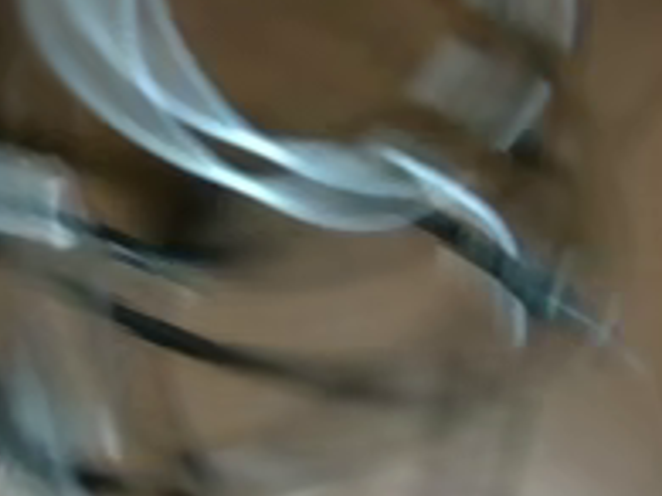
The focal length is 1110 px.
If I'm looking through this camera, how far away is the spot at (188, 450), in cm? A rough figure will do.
27 cm
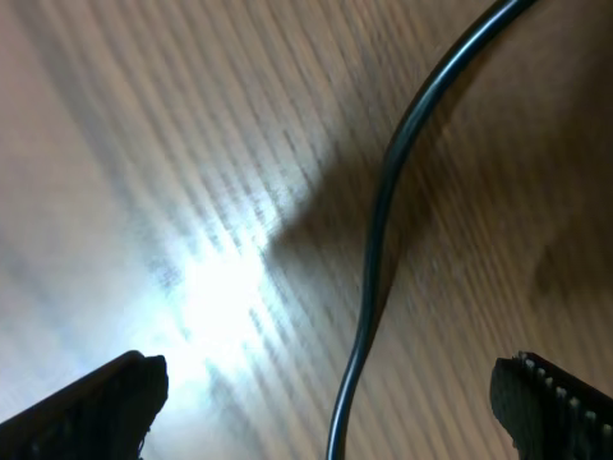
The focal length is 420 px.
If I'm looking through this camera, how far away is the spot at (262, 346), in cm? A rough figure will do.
14 cm
